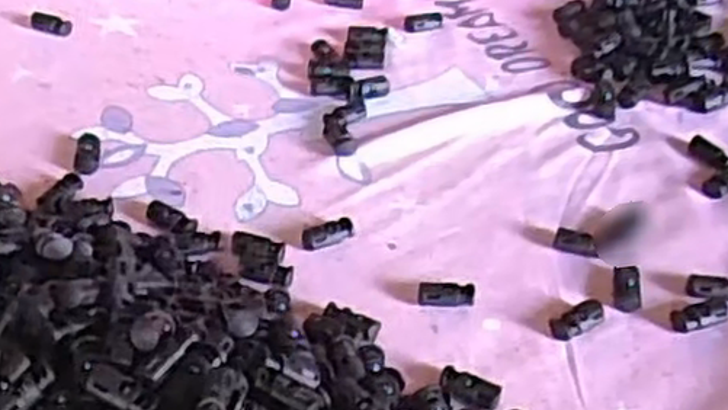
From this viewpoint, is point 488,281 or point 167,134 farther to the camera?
point 167,134

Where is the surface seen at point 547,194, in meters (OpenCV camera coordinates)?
(0.103, -0.006, 0.567)

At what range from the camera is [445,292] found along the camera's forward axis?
486mm

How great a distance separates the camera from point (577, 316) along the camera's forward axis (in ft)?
1.581

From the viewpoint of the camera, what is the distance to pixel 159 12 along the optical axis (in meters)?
0.694

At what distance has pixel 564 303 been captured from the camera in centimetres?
49.4

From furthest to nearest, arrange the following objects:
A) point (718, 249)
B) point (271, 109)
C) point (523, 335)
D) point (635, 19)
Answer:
point (635, 19)
point (271, 109)
point (718, 249)
point (523, 335)

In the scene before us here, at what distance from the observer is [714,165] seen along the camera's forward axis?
584 millimetres

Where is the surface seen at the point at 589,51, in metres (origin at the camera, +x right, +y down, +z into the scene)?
(0.148, -0.101, 0.663)

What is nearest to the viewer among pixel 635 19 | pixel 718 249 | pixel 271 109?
pixel 718 249

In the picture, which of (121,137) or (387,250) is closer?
(387,250)

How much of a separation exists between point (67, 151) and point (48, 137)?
0.091 ft

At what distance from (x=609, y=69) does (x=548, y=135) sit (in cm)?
7.9

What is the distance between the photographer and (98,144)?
565mm

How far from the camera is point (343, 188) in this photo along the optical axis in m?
0.553

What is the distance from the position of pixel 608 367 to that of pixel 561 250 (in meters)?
0.079

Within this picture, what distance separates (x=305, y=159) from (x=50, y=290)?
0.693ft

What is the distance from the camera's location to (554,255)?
0.524 metres

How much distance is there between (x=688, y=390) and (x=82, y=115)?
370 millimetres

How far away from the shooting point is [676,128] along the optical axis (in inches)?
24.27

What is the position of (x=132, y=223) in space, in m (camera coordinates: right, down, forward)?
(-0.120, 0.009, 0.508)

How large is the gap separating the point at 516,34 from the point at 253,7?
0.609ft
